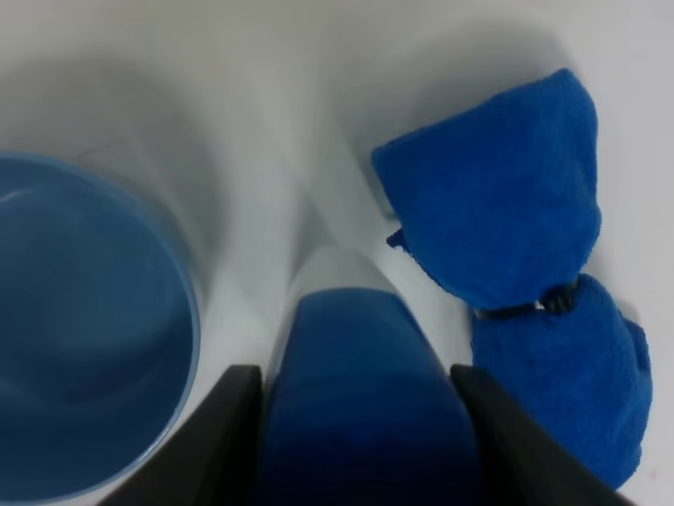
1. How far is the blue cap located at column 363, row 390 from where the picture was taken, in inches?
~3.8 inches.
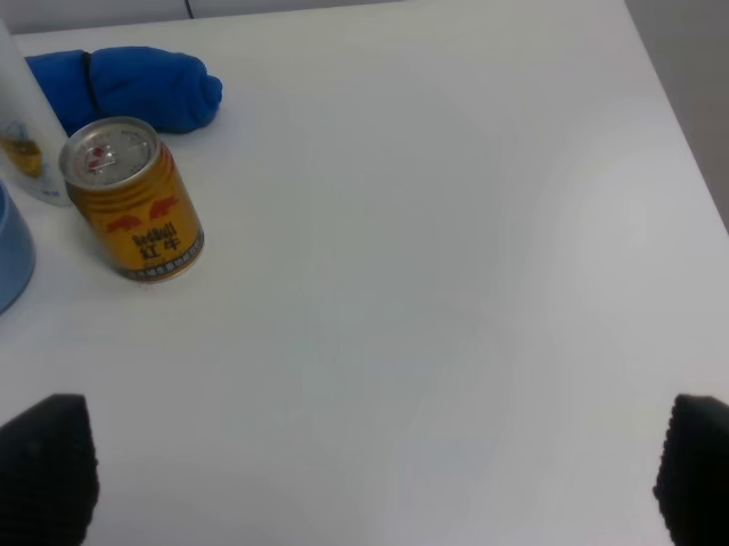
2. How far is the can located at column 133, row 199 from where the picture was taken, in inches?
~16.3 inches.
